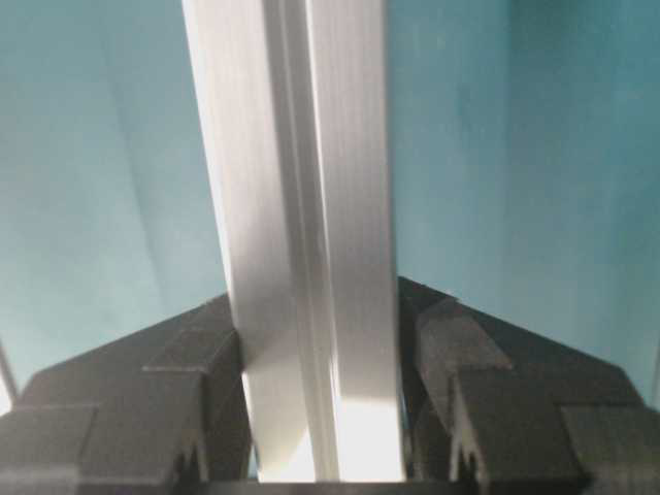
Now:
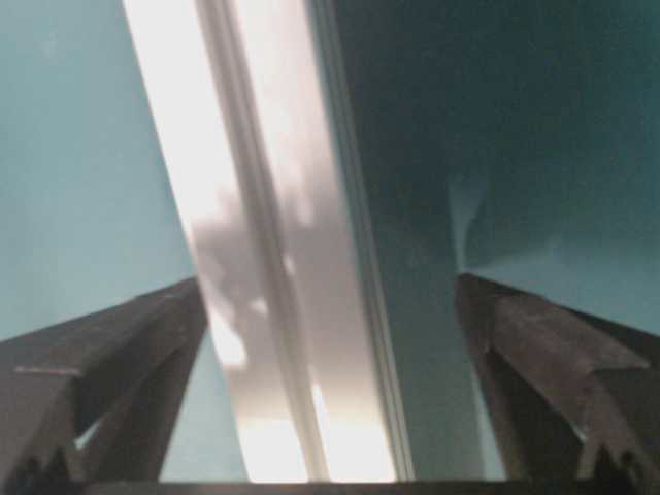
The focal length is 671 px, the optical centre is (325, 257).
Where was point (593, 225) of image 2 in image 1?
[505, 30]
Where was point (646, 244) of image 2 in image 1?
[528, 42]
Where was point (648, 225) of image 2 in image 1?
[530, 32]
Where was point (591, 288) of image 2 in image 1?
[503, 62]
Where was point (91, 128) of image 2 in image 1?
out of view
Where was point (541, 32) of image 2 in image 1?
out of view
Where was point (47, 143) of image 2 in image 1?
out of view
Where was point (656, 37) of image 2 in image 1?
out of view
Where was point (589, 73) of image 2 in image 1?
out of view
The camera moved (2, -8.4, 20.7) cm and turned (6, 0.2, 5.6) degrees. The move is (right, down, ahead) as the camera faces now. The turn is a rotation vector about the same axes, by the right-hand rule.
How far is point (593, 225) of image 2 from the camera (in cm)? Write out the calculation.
Same point in image 1: (505, 30)
Lens distortion: small
Without the rotation = (505, 30) rotated by (-6, -0.2, -5.6) degrees = (478, 90)
Parallax in y = 90 − 225 = -135 px
Pixels from centre = 90 − 257 = -167 px
Depth = (focal length × move down − pixels from centre × move ahead) / parallax = (671 × (-8.4) − (-167) × 20.7) / (-135) = (-5636.4 − (-3456.9)) / (-135) = -2179.5 / (-135) = 16.1 cm
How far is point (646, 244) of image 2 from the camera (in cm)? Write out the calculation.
Same point in image 1: (528, 42)
Lens distortion: small
Without the rotation = (528, 42) rotated by (-6, -0.2, -5.6) degrees = (502, 99)
Parallax in y = 99 − 244 = -145 px
Pixels from centre = 99 − 257 = -158 px
Depth = (focal length × move down − pixels from centre × move ahead) / parallax = (671 × (-8.4) − (-158) × 20.7) / (-145) = (-5636.4 − (-3270.6)) / (-145) = -2365.8 / (-145) = 16.3 cm
